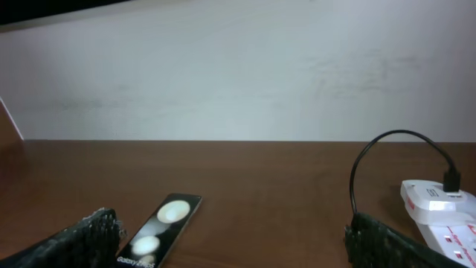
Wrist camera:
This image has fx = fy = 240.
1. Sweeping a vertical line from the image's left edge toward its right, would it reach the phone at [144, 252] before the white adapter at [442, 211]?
yes
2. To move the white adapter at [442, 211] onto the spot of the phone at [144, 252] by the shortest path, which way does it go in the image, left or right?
left
